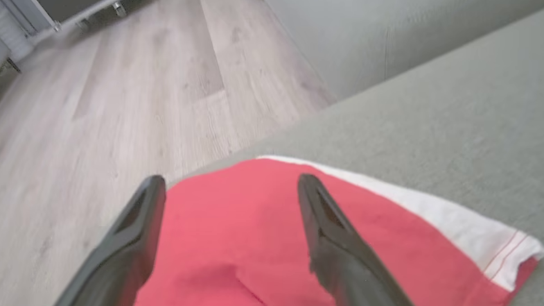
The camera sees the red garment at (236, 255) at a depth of 0.5 feet.
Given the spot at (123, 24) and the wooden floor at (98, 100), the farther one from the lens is the spot at (123, 24).
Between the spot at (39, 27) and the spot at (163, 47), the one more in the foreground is the spot at (163, 47).
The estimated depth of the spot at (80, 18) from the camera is 6.9 feet.
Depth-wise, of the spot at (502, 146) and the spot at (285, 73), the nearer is the spot at (502, 146).
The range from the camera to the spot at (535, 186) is 0.8 feet.
